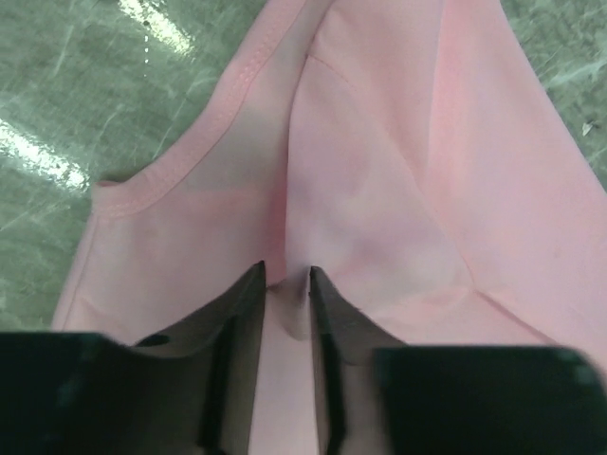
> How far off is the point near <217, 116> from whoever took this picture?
~17.2 cm
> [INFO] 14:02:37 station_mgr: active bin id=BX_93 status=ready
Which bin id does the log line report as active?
BX_93
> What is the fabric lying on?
The pink fabric is lying on a shiny grey-green surface.
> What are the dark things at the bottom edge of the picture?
Your gripper's fingers
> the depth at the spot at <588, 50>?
~23.9 cm
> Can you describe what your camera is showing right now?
Your dark gripper fingers are over a wrinkled and folded pink garment spread on a glossy, mottled grey-green surface.
